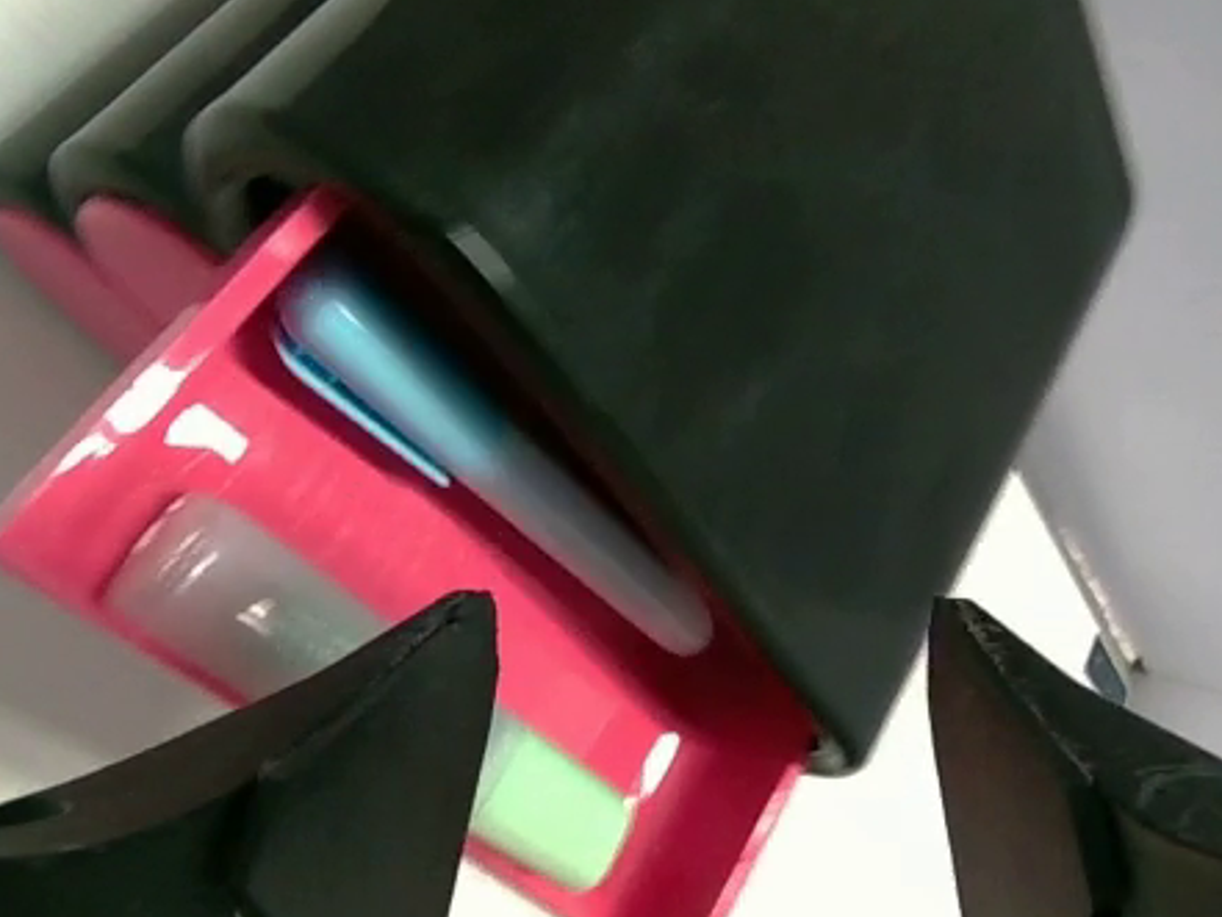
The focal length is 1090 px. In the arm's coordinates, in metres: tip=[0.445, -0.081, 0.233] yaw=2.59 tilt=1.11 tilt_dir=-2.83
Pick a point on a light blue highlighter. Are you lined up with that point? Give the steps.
Light blue highlighter: at (344, 336)
Spot straight below the gripper: (371, 553)
Gap right in the picture ≈ -0.014 m
Gap up in the picture ≈ 0.038 m
Picture right, in the arm's axes = (cos(yaw), sin(yaw)) = (cos(2.59), sin(2.59)) = (-0.852, 0.524)
Picture up, in the arm's axes = (-sin(yaw), cos(yaw)) = (-0.524, -0.852)
Move = gap right · picture right + gap up · picture up = -0.014 · (-0.852, 0.524) + 0.038 · (-0.524, -0.852) = (-0.008, -0.040) m
New position = tip + move = (0.445, -0.081) + (-0.008, -0.040) = (0.437, -0.121) m
Distance to move = √((-0.008)² + (-0.040)²) = 0.041 m
Lined up (within 0.02 m)? 0.041 ≥ 0.02, so no
